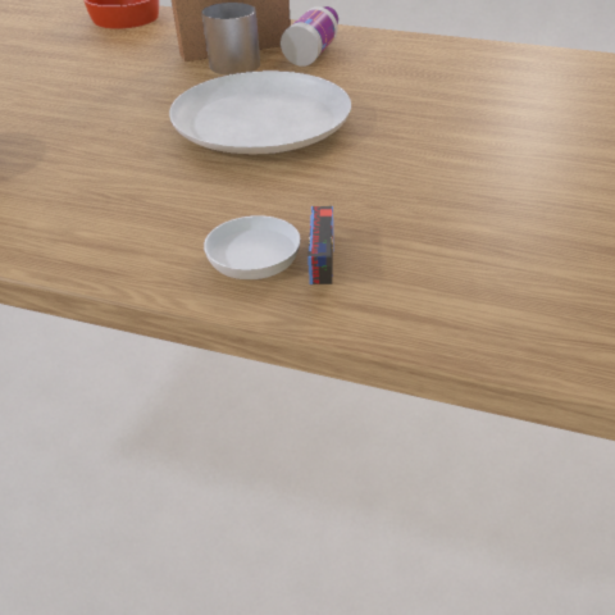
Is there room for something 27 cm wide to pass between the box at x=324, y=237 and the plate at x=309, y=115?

No

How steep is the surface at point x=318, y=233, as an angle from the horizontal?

0°

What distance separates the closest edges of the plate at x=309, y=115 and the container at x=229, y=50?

5 cm

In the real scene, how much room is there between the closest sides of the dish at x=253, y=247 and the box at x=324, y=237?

1 cm

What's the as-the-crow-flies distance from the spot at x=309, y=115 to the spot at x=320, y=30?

17 cm

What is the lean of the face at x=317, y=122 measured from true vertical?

90°

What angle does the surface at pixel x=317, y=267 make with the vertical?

0°

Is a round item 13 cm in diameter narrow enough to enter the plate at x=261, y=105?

Yes

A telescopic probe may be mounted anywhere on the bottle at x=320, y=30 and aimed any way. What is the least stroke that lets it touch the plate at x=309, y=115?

7 cm

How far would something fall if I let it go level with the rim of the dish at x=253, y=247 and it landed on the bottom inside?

1 cm

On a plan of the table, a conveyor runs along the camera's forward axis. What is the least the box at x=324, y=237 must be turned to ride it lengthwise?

5°

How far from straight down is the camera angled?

51°

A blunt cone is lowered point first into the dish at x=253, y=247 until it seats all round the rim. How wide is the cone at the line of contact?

7 cm

